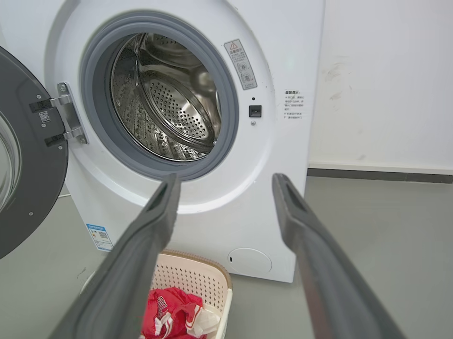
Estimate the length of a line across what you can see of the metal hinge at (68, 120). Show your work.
True size ≈ 11.2 cm
Endpoints: (57, 88), (74, 138)
Apparent size = sqrt((74 - 57)^2 + (138 - 88)^2) = 53 px
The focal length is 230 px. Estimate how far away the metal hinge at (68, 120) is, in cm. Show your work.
Distance from the camera = focal length * true size / apparent size = 230 * 11.2 / 53 = 48.6 cm
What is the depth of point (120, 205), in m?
0.615
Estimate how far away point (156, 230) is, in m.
0.085
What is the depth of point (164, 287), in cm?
62.7
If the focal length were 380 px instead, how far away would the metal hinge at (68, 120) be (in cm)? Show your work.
Distance from the camera = focal length * true size / apparent size = 380 * 11.2 / 53 = 80.3 cm
